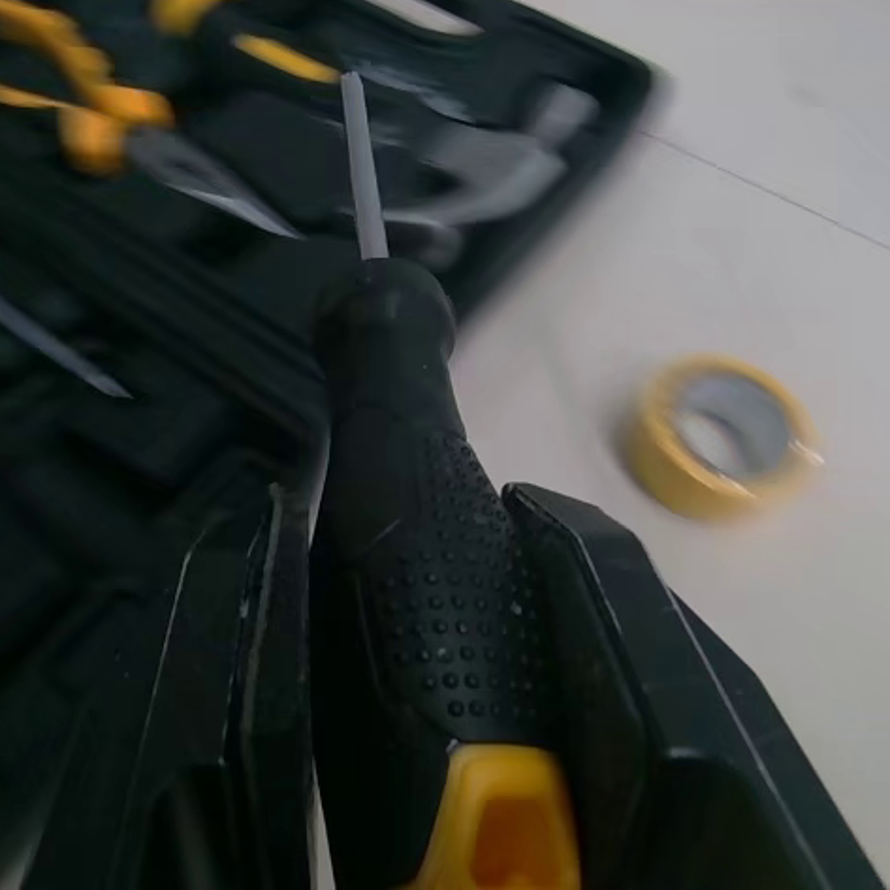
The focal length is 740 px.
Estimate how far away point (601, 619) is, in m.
0.064
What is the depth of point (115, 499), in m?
0.185
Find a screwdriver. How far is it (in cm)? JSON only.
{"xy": [433, 659], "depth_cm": 6.6}
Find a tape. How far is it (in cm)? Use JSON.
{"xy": [721, 443], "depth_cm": 22.1}
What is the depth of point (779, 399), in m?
0.219
